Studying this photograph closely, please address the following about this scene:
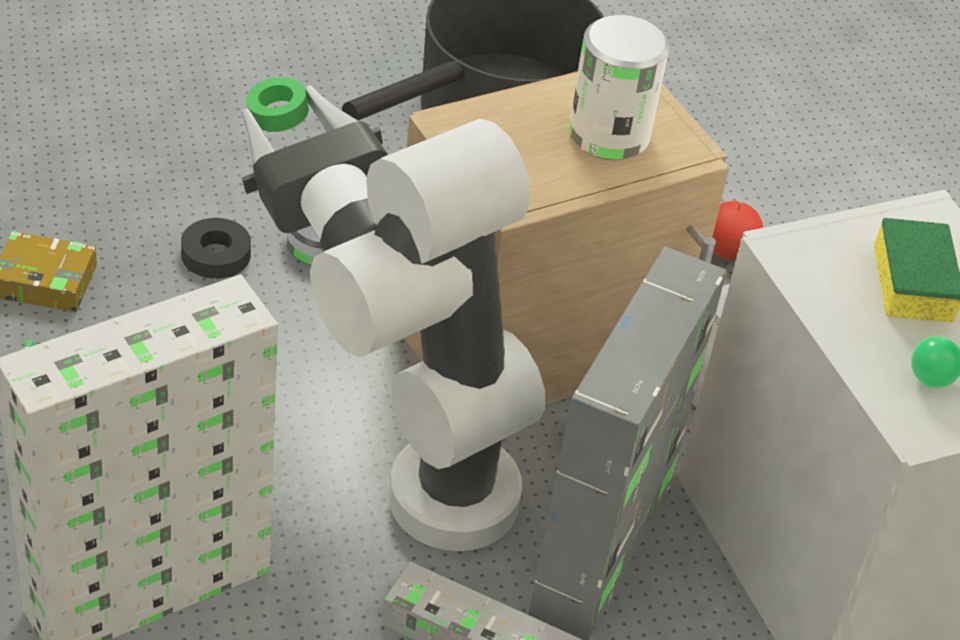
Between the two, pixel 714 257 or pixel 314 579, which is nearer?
pixel 314 579

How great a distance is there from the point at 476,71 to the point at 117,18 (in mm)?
464

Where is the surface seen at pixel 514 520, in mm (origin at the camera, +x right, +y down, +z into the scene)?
(31, 181, 1702)

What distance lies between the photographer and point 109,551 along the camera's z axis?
149.7 cm

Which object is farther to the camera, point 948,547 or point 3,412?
point 948,547

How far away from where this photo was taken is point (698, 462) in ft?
5.638

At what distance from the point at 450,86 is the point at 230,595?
0.659 m

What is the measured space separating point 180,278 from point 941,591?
0.802 metres

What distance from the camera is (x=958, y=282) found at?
1.491 meters

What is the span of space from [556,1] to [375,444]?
2.077ft

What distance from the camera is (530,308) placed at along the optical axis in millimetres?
1697

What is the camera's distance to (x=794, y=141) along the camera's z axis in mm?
2144

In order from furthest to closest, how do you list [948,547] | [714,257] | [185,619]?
[714,257] > [185,619] > [948,547]

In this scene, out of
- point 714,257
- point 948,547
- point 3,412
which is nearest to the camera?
point 3,412

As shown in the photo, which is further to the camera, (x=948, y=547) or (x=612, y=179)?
(x=612, y=179)

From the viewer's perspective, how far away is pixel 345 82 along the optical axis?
2.138 meters

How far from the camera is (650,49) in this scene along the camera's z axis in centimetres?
162.4

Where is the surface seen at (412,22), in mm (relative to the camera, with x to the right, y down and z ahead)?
(-80, -351, 2231)

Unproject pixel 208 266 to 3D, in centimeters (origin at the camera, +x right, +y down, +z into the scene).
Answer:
(-27.0, -5.3, 188.1)

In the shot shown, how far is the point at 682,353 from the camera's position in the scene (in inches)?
58.98

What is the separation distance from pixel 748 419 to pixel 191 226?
2.070ft

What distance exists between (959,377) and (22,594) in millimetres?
780

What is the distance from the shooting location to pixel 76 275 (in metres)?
1.837
